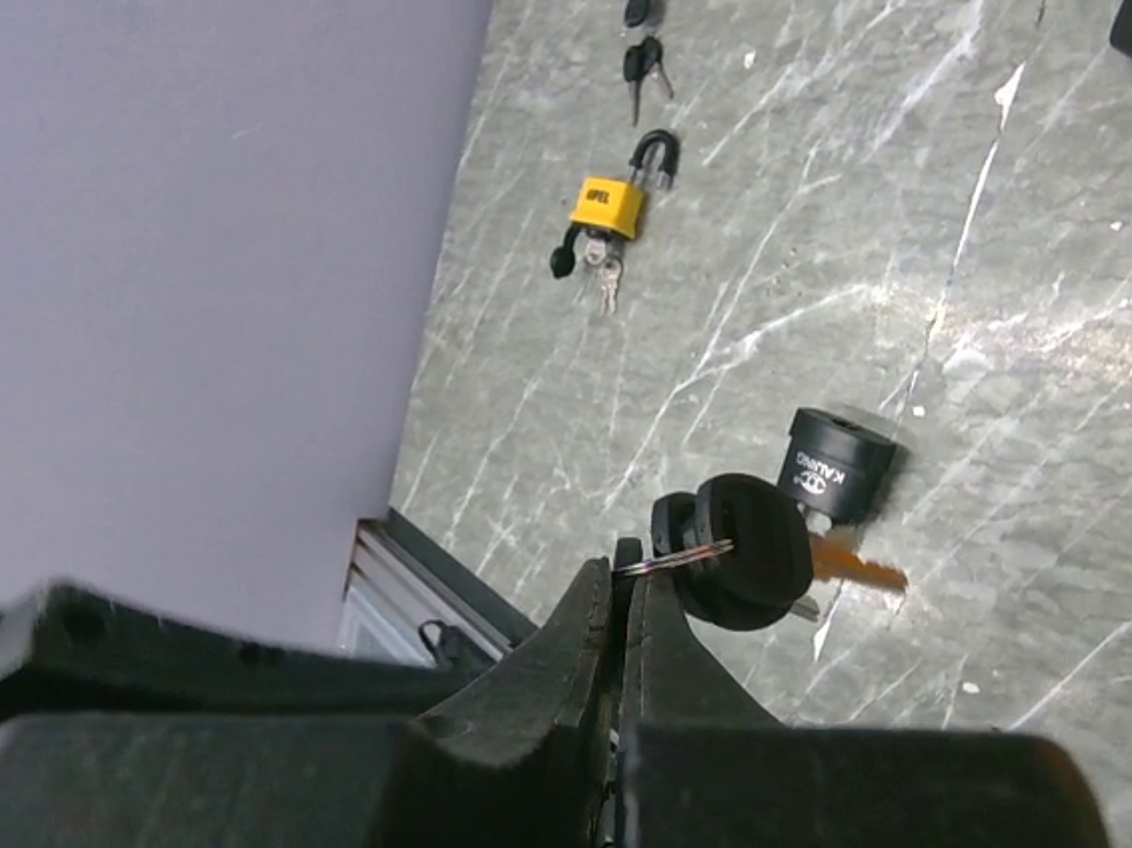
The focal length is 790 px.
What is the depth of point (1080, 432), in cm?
36.0
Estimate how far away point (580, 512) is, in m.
0.599
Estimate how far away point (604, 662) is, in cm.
9.6
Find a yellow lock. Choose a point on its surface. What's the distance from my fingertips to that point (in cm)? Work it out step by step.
Where the fingertips would meet: pixel (627, 574), depth ~ 14.9 cm
Yellow lock: pixel (608, 205), depth ~ 54.9 cm
Forward = object depth - fingertip depth = 54.9 - 14.9 = 40.0 cm
Right of the fingertips ~ -2.8 cm
Down from the fingertips ~ -20.8 cm
Straight-line distance = sqrt(forward**2 + right**2 + down**2) = sqrt(40.0**2 + (-2.8)**2 + (-20.8)**2) = 45.2 cm
